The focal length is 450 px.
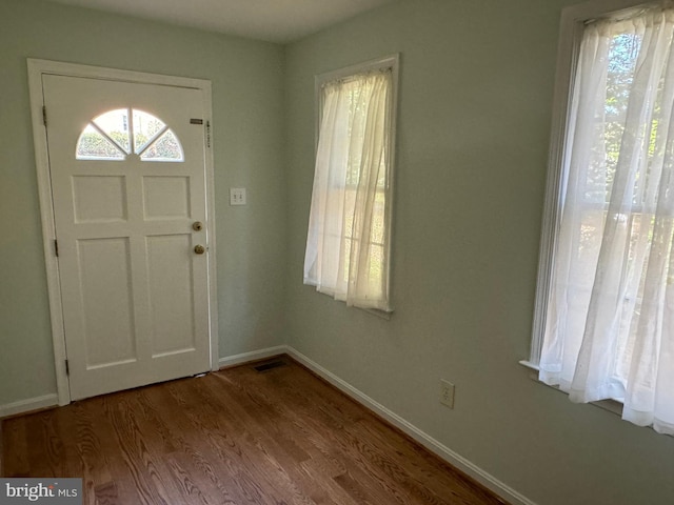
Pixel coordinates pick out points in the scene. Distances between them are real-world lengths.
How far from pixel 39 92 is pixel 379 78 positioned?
1.83 meters

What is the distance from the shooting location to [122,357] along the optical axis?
2883mm

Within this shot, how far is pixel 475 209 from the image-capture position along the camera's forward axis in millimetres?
1979

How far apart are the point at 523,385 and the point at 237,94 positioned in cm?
248

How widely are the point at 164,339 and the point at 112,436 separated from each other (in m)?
0.72

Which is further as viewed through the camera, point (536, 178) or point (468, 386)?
point (468, 386)

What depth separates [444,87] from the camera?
2.08 metres

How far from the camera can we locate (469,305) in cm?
205

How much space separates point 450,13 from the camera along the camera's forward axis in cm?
202

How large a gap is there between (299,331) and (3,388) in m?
1.83

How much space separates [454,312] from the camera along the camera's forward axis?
2.13 m

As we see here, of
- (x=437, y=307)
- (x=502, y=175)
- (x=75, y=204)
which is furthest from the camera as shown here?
(x=75, y=204)

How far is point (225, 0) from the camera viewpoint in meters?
2.33

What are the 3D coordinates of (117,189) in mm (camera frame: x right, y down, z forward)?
(-1318, -376, 2713)

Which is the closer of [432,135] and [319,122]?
[432,135]

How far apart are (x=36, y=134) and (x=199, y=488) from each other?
2025 mm

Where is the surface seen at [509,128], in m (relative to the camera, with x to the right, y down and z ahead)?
(0.69, -0.50, 1.81)

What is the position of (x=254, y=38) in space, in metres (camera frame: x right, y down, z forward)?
(-0.56, -1.44, 3.04)

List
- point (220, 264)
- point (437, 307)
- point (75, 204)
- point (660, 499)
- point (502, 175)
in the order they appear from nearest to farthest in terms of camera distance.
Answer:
1. point (660, 499)
2. point (502, 175)
3. point (437, 307)
4. point (75, 204)
5. point (220, 264)

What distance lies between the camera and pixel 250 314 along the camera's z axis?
11.1 ft

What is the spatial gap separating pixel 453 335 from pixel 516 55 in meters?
1.24

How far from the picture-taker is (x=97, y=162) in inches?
103
